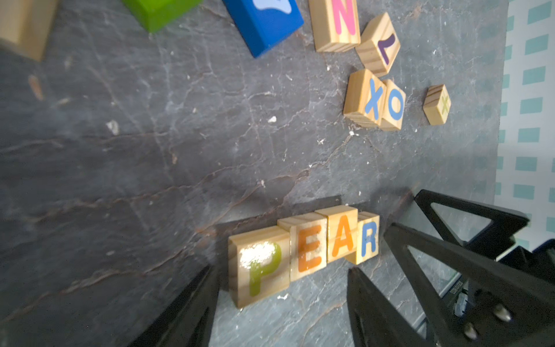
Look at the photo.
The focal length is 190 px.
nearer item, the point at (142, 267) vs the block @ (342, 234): the point at (142, 267)
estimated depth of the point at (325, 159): 13.7 cm
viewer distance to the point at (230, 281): 9.9 cm
